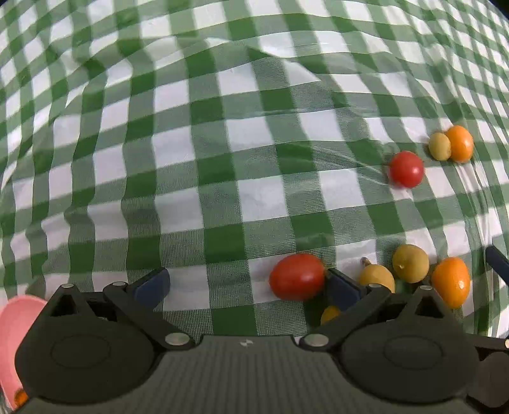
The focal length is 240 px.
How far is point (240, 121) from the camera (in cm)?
18.0
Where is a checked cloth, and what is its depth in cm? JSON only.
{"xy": [209, 141], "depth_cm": 17.6}
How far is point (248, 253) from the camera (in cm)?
15.4
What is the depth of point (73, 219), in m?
0.16
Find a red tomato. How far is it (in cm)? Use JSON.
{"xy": [297, 278], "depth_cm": 12.9}
